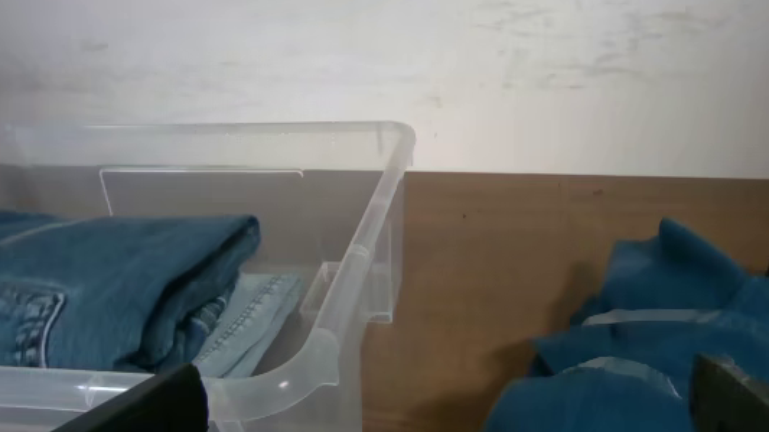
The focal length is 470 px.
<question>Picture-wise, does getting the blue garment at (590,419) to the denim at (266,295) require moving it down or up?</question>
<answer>Up</answer>
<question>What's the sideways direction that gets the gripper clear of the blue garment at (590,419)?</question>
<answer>Left</answer>
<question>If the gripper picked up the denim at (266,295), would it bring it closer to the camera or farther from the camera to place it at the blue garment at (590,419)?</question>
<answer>Closer</answer>
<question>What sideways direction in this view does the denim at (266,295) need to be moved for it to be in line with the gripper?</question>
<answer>Right</answer>
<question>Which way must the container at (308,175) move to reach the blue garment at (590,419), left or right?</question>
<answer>Right</answer>
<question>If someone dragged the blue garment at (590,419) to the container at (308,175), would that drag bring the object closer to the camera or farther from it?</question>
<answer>Farther</answer>
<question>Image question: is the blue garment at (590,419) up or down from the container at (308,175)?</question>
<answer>Down</answer>
